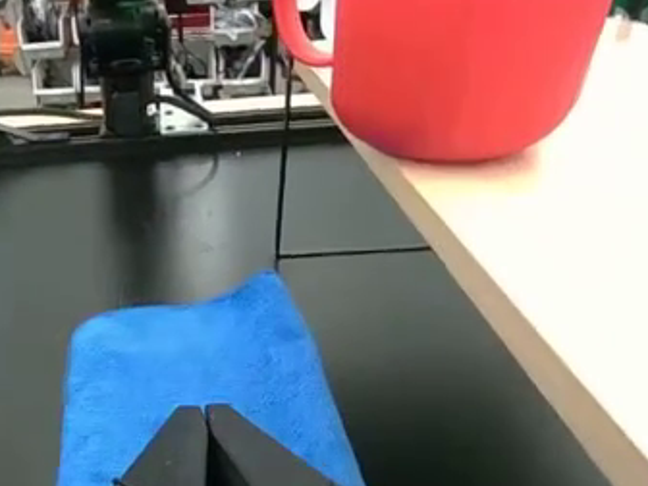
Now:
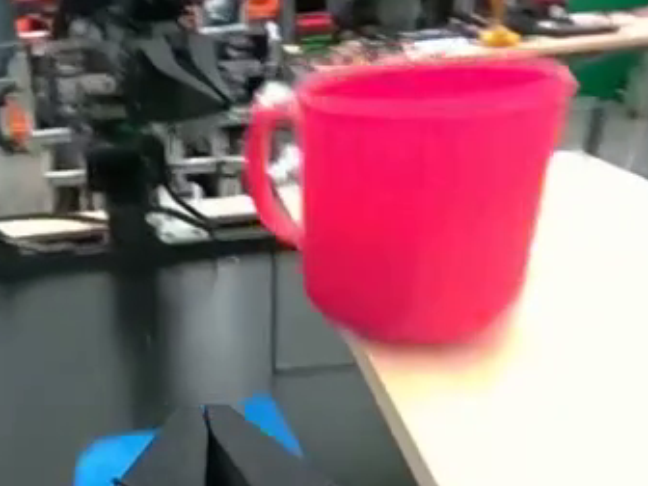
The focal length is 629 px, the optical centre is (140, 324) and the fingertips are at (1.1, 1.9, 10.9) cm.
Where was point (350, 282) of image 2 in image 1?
[386, 94]
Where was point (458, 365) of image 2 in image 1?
[500, 180]
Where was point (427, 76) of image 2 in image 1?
out of view
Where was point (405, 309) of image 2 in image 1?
[445, 123]
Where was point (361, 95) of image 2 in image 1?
out of view
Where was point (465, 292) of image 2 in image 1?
[513, 105]
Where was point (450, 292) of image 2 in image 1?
[496, 105]
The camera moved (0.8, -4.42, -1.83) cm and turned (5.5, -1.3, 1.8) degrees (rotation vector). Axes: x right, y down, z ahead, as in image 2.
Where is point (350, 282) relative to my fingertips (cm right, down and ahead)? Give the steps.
Same point in image 1: (386, 94)
Lens distortion: small
With the camera's turn undone = (386, 94) rotated by (-5.5, 1.3, -1.8) degrees = (389, 151)
Shift in y = 151 - 282 = -131 px
Pixels from centre = 151 - 324 = -173 px
Depth = (focal length · move down - pixels from centre · move ahead) / shift = (629 · (-4.42) - (-173) · (-1.83)) / (-131) = (-2780.18 - 316.59) / (-131) = -3096.77 / (-131) = 23.6 cm
Right of the camera = (x - centre x) · depth / focal length = (350 - 140) · 23.6 / 629 = 7.9 cm
Down from the camera = (y - centre y) · depth / focal length = (282 - 324) · 23.6 / 629 = -1.6 cm
Offset = (right, down, depth) - fingertips = (7.9, -1.6, 23.6) - (1.1, 1.9, 10.9) = (6.8, -3.5, 12.7) cm
Would closing now pinch that exact spot? no
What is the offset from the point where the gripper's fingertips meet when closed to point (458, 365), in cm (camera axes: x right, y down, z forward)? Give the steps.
Same point in image 1: (500, 180)
Lens distortion: small
With the camera's turn undone = (500, 180) rotated by (-5.5, 1.3, -1.8) degrees = (509, 230)
Shift in y = 230 - 365 = -135 px
Pixels from centre = 230 - 324 = -94 px
Depth = (focal length · move down - pixels from centre · move ahead) / shift = (629 · (-4.42) - (-94) · (-1.83)) / (-135) = (-2780.18 - 172.02) / (-135) = -2952.2 / (-135) = 21.9 cm
Right of the camera = (x - centre x) · depth / focal length = (458 - 140) · 21.9 / 629 = 11.1 cm
Down from the camera = (y - centre y) · depth / focal length = (365 - 324) · 21.9 / 629 = 1.4 cm
Offset = (right, down, depth) - fingertips = (11.1, 1.4, 21.9) - (1.1, 1.9, 10.9) = (10.0, -0.5, 11.0) cm
Would closing now pinch that exact spot? no
